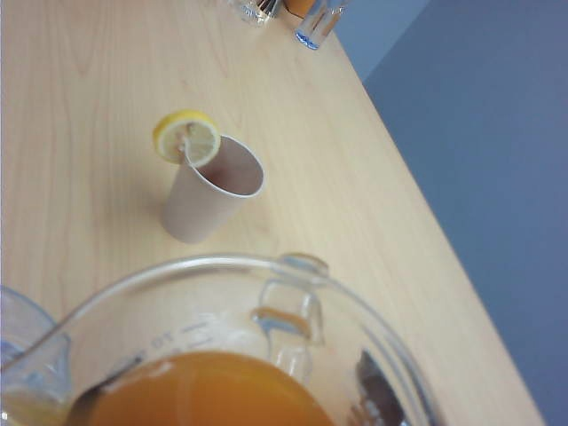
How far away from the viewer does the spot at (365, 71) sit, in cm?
246.5 centimeters
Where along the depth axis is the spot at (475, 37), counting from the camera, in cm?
190.7 centimeters
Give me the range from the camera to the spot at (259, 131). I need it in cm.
58.0 centimeters
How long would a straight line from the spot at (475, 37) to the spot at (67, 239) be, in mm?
2075 millimeters
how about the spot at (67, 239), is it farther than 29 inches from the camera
no
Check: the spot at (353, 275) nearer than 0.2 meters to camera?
no
